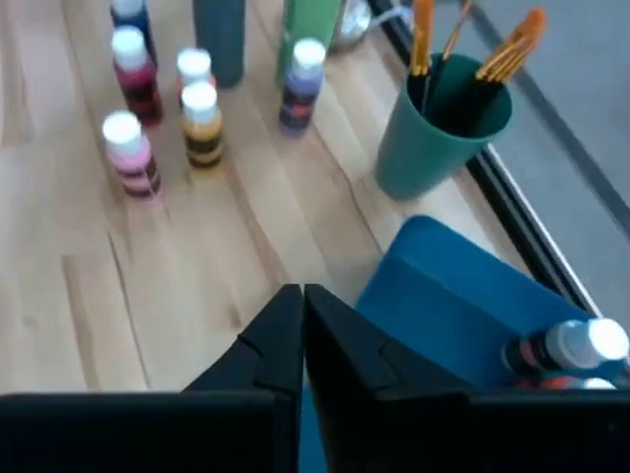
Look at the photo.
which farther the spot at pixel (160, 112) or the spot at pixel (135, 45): The spot at pixel (160, 112).
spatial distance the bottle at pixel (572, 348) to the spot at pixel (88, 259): 15 inches.
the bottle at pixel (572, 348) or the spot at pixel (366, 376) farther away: The bottle at pixel (572, 348).
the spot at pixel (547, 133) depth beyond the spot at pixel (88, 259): 51 inches.
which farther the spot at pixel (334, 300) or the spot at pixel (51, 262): The spot at pixel (51, 262).
